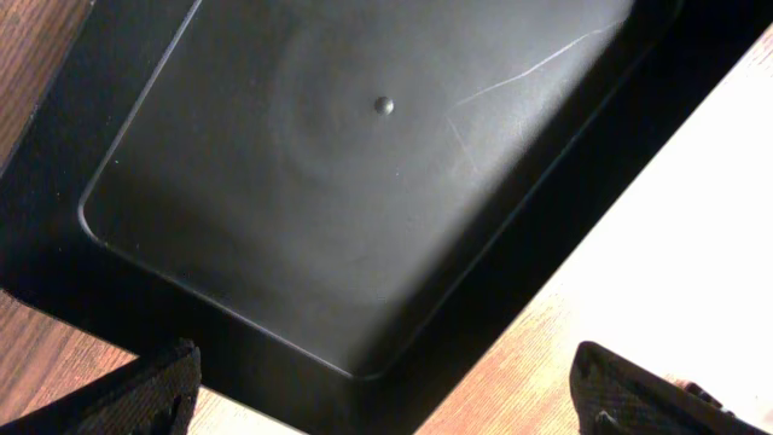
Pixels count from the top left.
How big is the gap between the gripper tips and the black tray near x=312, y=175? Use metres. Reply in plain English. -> About 0.106 m straight-line.
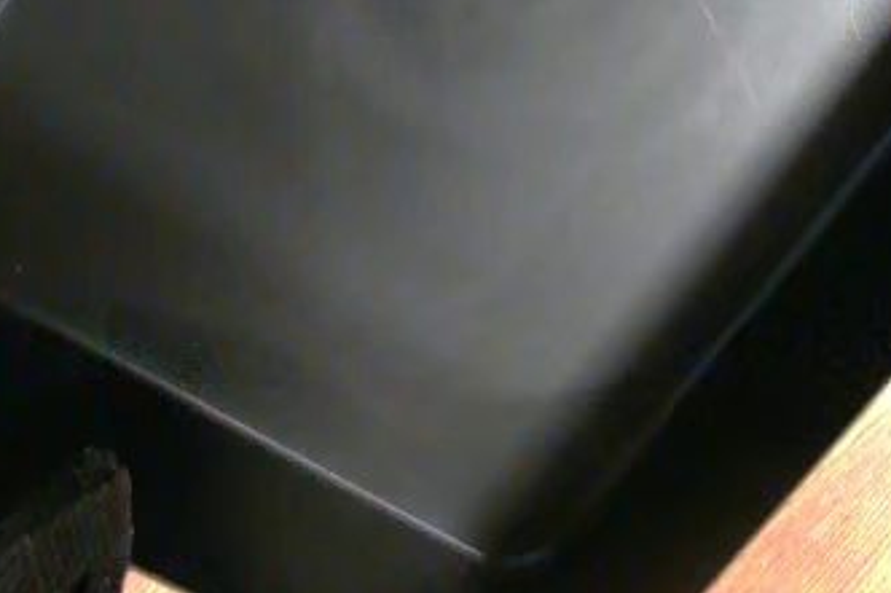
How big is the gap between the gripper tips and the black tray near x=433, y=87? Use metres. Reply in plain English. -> About 0.105 m straight-line.
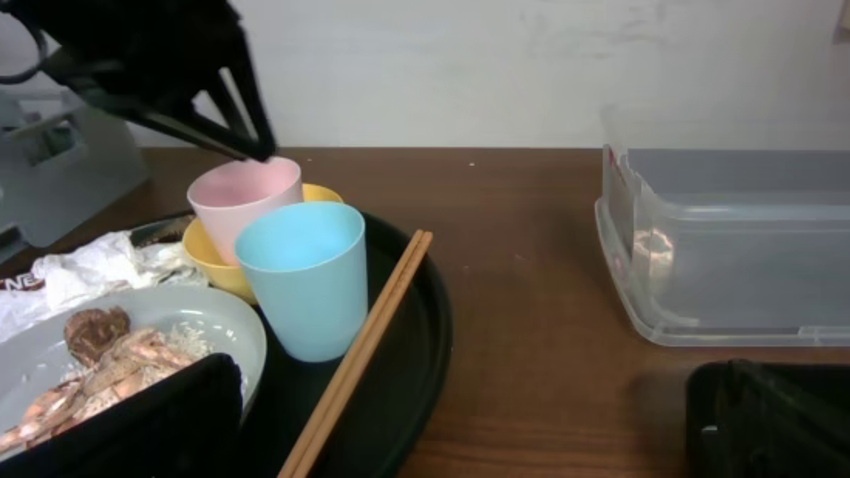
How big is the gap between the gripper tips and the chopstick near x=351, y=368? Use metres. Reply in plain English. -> About 0.225 m straight-line.
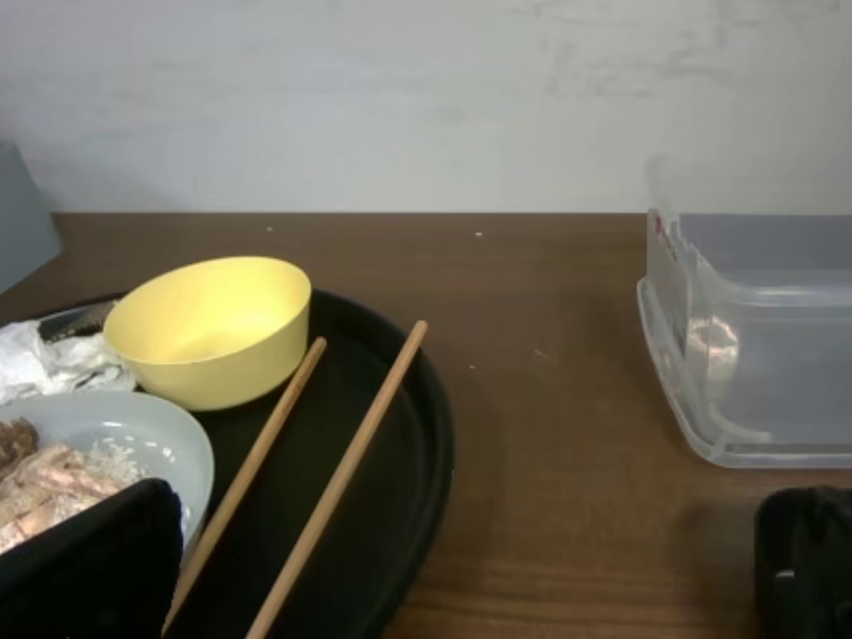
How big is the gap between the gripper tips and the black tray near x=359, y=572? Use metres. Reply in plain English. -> About 0.215 m straight-line.
